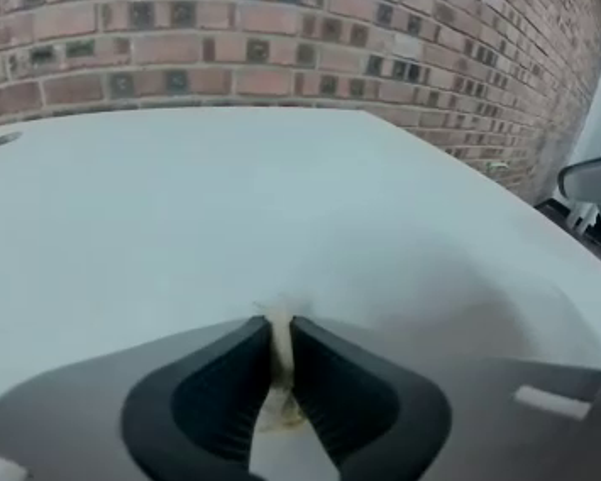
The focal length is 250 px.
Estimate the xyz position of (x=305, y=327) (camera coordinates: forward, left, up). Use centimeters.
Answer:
(10.5, -0.2, -3.6)

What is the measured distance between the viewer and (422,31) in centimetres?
47.7

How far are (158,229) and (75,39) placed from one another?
0.409 metres

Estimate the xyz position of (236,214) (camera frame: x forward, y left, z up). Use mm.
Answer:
(195, 50, 20)

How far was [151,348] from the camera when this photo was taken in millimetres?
110

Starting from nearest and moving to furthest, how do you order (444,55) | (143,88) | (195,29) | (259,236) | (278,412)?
1. (278,412)
2. (259,236)
3. (195,29)
4. (143,88)
5. (444,55)

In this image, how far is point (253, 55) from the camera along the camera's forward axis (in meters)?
0.387

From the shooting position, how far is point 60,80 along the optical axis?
26.7 centimetres

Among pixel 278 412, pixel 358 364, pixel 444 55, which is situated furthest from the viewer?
pixel 444 55

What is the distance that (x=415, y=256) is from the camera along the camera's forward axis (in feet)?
0.616

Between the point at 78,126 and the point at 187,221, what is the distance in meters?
0.310

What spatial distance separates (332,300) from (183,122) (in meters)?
0.337

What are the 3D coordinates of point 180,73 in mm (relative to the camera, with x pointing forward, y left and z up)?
(357, 211, 290)

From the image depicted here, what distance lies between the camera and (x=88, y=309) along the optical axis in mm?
113

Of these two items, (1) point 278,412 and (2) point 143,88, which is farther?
(2) point 143,88

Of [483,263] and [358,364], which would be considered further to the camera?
[483,263]

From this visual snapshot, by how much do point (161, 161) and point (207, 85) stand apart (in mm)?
255

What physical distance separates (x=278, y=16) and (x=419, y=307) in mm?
501

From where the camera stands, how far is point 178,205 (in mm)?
190

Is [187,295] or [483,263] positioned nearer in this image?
[187,295]

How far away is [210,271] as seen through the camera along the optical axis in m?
0.151

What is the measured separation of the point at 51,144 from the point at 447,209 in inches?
19.11

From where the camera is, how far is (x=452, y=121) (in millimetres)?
726
